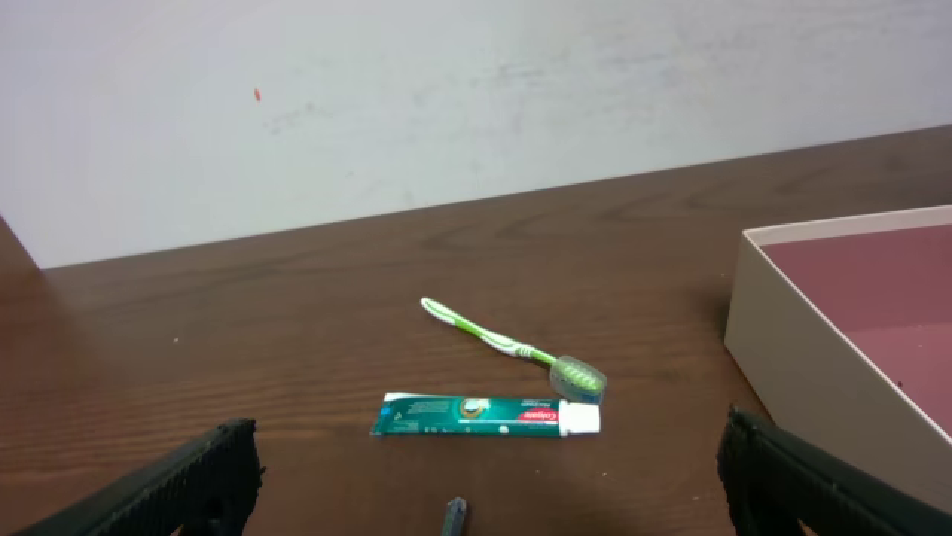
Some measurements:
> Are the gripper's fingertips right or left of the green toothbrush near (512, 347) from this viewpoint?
Left.
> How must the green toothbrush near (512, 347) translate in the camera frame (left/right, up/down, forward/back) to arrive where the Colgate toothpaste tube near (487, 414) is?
Left: 2.0cm / down: 3.2cm / back: 5.9cm.
